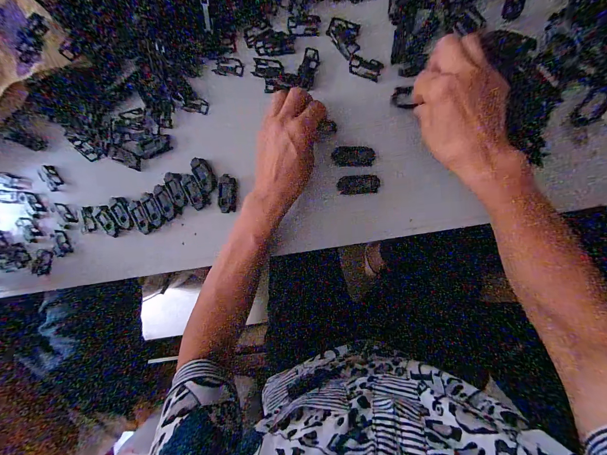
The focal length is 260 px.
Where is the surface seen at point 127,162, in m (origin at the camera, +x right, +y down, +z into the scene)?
(-0.255, -0.094, 0.375)

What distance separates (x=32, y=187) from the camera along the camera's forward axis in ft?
1.367

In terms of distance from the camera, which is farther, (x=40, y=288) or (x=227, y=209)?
(x=40, y=288)

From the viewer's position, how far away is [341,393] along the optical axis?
25.9 centimetres

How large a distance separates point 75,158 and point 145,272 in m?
0.204

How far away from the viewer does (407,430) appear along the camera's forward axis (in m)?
0.222

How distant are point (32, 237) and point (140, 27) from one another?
361 mm

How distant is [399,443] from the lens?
214 mm

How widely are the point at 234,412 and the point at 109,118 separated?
1.378 ft

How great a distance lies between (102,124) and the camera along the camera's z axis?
376mm

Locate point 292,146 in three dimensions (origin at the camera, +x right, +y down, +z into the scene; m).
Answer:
(-0.011, -0.084, 0.266)

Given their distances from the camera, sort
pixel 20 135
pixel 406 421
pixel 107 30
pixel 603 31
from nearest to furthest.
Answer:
pixel 406 421
pixel 603 31
pixel 107 30
pixel 20 135

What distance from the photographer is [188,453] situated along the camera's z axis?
0.210 metres

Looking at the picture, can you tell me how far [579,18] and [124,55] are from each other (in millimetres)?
549

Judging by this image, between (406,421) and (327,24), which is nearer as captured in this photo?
(406,421)

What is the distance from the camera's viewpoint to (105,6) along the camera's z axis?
1.081 ft

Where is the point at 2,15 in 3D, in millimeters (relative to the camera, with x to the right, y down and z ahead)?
(-398, -281, 343)

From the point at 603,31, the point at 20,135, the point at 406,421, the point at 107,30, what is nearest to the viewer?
the point at 406,421

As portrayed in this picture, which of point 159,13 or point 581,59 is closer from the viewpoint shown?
point 581,59

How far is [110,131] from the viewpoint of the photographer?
376mm

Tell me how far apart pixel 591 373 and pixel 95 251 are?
60.6cm

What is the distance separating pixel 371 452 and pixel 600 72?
44.1 centimetres

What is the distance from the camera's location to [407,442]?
0.214m
